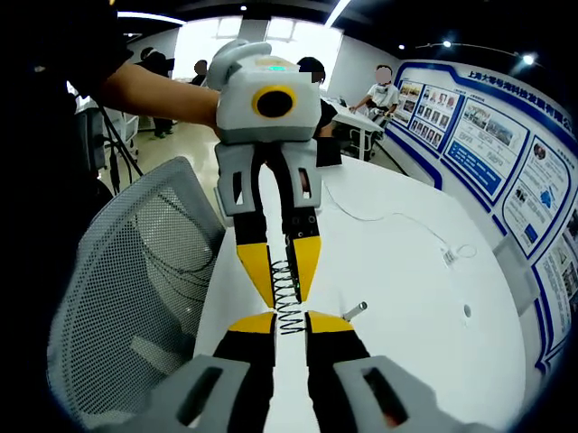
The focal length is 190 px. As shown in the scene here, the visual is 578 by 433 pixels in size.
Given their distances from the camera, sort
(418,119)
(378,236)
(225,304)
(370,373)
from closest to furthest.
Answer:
(370,373), (225,304), (378,236), (418,119)

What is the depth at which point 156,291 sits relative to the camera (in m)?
0.209

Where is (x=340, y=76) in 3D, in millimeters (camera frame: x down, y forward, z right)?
(-3323, 3251, 1093)

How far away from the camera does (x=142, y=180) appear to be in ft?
0.612

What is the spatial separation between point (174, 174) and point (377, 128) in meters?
2.234

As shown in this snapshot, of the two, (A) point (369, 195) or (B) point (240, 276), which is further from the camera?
(A) point (369, 195)

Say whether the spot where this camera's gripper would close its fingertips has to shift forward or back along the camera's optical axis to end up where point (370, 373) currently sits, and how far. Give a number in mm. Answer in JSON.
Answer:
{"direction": "back", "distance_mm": 81}

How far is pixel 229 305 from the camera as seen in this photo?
0.246m

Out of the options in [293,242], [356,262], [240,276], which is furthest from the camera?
[356,262]

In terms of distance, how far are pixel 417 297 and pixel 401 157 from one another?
3.705 m

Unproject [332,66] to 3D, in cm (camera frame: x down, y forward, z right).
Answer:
(-350.8, 310.6, 89.9)

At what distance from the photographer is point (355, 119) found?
1822mm

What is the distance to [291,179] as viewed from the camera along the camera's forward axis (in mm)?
141

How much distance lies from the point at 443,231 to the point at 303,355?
0.636 metres

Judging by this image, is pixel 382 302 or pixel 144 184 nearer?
pixel 144 184

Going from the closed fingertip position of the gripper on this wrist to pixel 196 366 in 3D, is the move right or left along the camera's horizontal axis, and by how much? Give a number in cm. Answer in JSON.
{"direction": "left", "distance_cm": 3.6}

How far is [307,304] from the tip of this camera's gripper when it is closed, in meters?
0.162

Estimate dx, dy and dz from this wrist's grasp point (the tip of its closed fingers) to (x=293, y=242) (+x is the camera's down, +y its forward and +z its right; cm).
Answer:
(-4.8, 1.0, -0.4)

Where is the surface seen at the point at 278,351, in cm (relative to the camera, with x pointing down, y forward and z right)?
(17.1, 21.2, -1.9)

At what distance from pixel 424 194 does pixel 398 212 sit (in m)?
0.346

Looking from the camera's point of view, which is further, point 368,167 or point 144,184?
point 368,167

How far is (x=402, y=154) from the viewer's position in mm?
3112

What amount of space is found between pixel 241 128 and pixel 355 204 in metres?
0.436

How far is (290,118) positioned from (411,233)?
498 mm

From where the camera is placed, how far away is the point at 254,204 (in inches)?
5.32

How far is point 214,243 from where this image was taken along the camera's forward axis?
1.098ft

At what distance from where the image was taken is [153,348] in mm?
171
